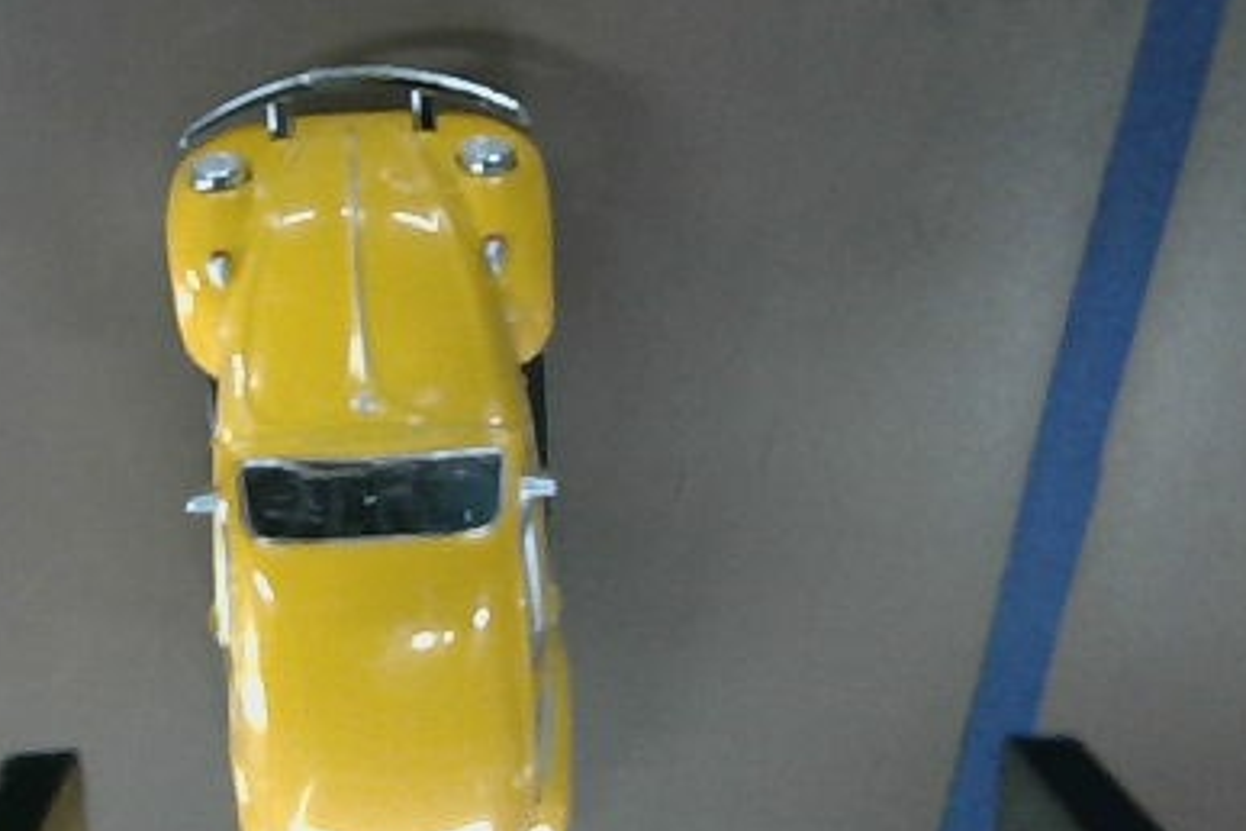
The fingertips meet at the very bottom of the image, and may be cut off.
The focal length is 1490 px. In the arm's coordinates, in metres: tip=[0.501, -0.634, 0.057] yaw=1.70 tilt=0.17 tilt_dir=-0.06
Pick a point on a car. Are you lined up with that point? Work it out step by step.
Car: pixel (358, 210)
Spot straight below the gripper: (525, 695)
Gap right in the image: about -0.019 m
Gap up in the image: about 0.057 m
Image right, in the arm's axes = (cos(yaw), sin(yaw)) = (cos(1.70), sin(1.70)) = (-0.129, 0.992)
Image up, in the arm's axes = (-sin(yaw), cos(yaw)) = (-0.992, -0.129)
Move = gap right * image right + gap up * image up = -0.019 * (-0.129, 0.992) + 0.057 * (-0.992, -0.129) = (-0.054, -0.026) m
Target = tip + move = (0.501, -0.634) + (-0.054, -0.026) = (0.447, -0.660) m
Length of the move = sqrt((-0.054)^2 + (-0.026)^2) = 0.060 m
Lined up (within 0.02 m)? 0.060 >= 0.02, so no
